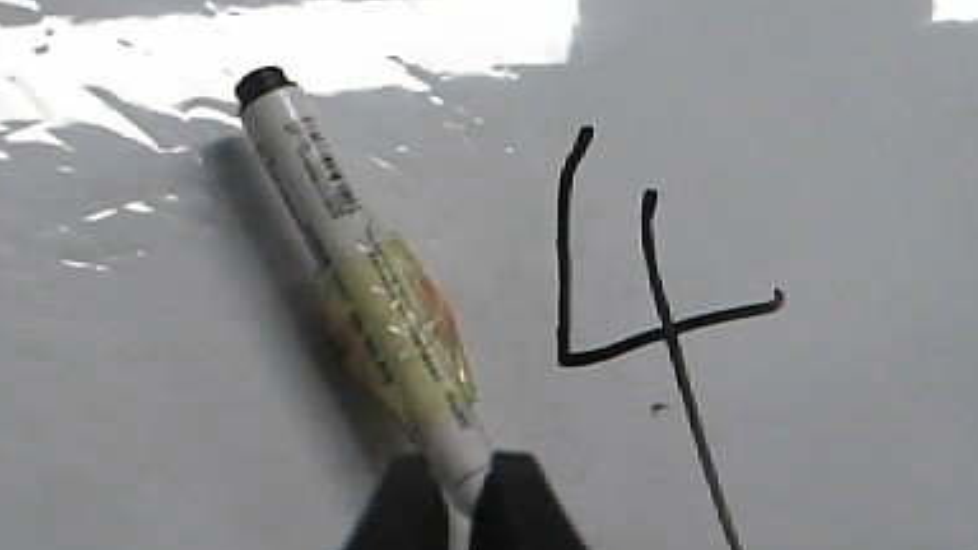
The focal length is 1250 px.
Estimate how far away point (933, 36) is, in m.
0.397
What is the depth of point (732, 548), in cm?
31.9
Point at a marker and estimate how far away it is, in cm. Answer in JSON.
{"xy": [388, 314], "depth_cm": 27.7}
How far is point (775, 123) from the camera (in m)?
0.364
